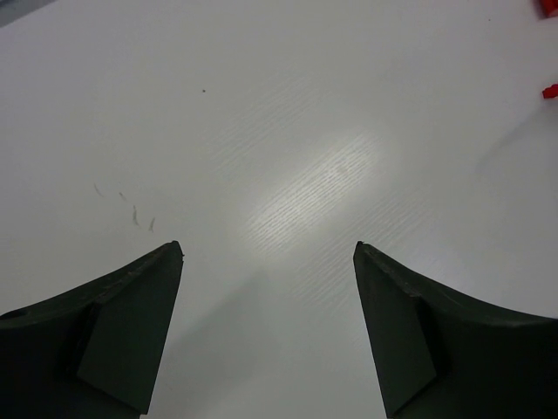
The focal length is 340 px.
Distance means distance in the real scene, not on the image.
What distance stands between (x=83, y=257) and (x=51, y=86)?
161 mm

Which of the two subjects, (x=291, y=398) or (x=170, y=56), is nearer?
(x=291, y=398)

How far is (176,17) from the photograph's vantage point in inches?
13.54

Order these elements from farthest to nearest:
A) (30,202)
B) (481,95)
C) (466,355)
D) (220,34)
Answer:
(481,95) > (220,34) > (30,202) > (466,355)

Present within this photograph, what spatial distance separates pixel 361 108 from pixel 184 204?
0.684ft

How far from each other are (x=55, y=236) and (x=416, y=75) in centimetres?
39.9

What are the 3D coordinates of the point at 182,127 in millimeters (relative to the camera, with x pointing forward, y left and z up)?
(328, 96, 80)

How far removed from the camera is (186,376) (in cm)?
29.6

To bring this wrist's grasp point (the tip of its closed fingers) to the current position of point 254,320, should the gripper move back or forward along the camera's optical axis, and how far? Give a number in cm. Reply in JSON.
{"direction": "forward", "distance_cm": 16.3}

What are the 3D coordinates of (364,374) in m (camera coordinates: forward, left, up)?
(0.322, -0.077, -0.156)

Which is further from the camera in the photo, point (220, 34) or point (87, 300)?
point (220, 34)

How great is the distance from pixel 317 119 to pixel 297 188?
3.06 inches

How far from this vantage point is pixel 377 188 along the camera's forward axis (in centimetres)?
35.3

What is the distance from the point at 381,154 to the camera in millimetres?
360

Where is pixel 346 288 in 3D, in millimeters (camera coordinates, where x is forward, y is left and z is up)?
(332, -62, -76)

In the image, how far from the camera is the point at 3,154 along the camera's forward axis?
29.8 cm

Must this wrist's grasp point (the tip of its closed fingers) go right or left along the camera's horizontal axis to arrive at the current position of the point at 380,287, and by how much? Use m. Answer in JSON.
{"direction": "right", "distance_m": 0.040}

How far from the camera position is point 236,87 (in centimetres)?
34.4

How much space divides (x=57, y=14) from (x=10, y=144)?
134 mm

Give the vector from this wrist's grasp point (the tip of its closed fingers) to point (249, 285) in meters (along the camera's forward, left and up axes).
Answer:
(0.167, 0.023, -0.052)

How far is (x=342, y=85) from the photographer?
364 mm

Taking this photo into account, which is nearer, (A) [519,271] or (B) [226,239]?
(B) [226,239]

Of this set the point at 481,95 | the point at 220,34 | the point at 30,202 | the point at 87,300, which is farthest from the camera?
the point at 481,95

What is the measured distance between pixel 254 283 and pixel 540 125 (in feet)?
1.256

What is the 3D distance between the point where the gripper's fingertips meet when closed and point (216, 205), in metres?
0.183

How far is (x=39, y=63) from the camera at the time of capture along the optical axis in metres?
0.315

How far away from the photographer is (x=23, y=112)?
0.306m
